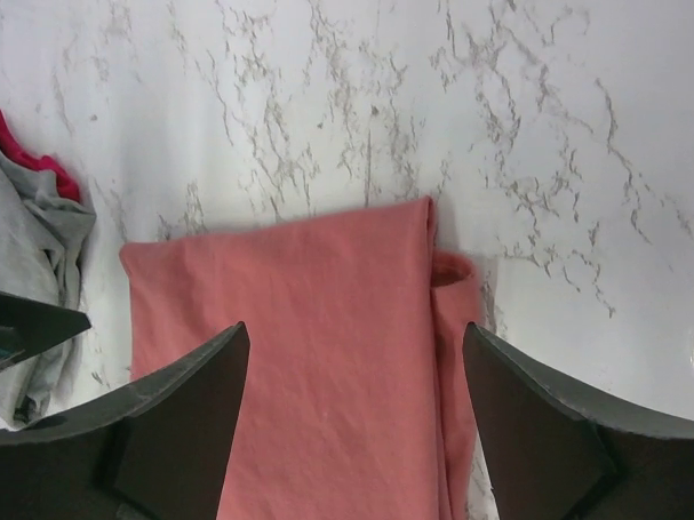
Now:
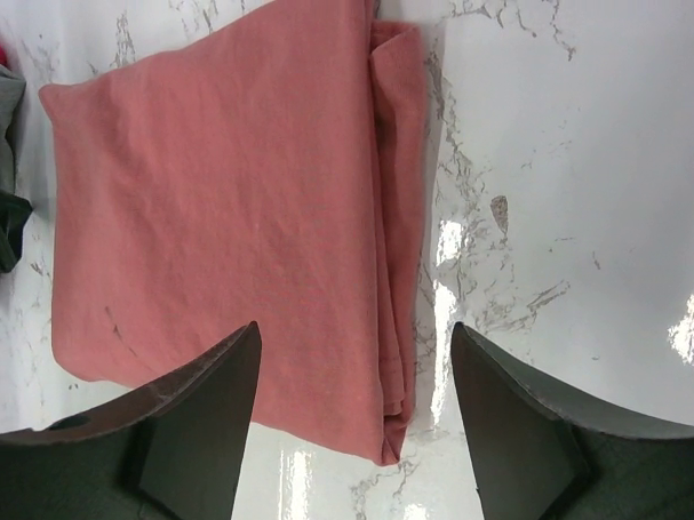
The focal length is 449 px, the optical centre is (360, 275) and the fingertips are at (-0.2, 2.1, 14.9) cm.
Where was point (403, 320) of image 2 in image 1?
[458, 510]
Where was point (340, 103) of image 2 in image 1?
[406, 332]
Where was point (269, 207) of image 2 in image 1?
[337, 400]
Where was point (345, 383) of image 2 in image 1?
out of view
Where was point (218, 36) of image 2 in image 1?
[288, 233]
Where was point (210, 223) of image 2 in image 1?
[281, 402]
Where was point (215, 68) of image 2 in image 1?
[287, 266]
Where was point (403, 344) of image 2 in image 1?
out of view
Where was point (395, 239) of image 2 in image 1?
[452, 442]
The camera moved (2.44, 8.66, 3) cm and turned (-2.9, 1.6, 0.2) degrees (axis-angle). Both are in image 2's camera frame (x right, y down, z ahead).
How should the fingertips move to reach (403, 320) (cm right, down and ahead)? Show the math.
Match in image 1: (458, 510)
Lens distortion: small
Corrected for the turn = (458, 510) rotated by (2.9, -1.6, -0.2) degrees = (443, 480)
Shift in y = 480 - 320 = 160 px
Pixels from centre = 480 - 275 = 205 px
Depth = (focal length * move down - pixels from centre * move ahead) / shift = (449 * 8.66 - 205 * 3) / 160 = (3888.34 - 615) / 160 = 3273.34 / 160 = 20.5 cm
Right of the camera = (x - centre x) * depth / focal length = (403 - 360) * 20.5 / 449 = 2.0 cm
Down from the camera = (y - centre y) * depth / focal length = (320 - 275) * 20.5 / 449 = 2.1 cm
Offset = (right, down, depth) - fingertips = (2.0, 2.1, 20.5) - (-0.2, 2.1, 14.9) = (2.2, 0.0, 5.6) cm
Between the fingers? no
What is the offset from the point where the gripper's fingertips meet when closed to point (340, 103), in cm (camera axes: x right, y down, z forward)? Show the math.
Match in image 1: (406, 332)
Lens distortion: small
Corrected for the turn = (406, 332) rotated by (2.9, -1.6, -0.2) degrees = (393, 309)
Shift in y = 309 - 103 = 206 px
Pixels from centre = 309 - 275 = 34 px
Depth = (focal length * move down - pixels from centre * move ahead) / shift = (449 * 8.66 - 34 * 3) / 206 = (3888.34 - 102) / 206 = 3786.34 / 206 = 18.4 cm
Right of the camera = (x - centre x) * depth / focal length = (340 - 360) * 18.4 / 449 = -0.8 cm
Down from the camera = (y - centre y) * depth / focal length = (103 - 275) * 18.4 / 449 = -7.0 cm
Offset = (right, down, depth) - fingertips = (-0.8, -7.0, 18.4) - (-0.2, 2.1, 14.9) = (-0.6, -9.1, 3.5) cm
Between the fingers? no
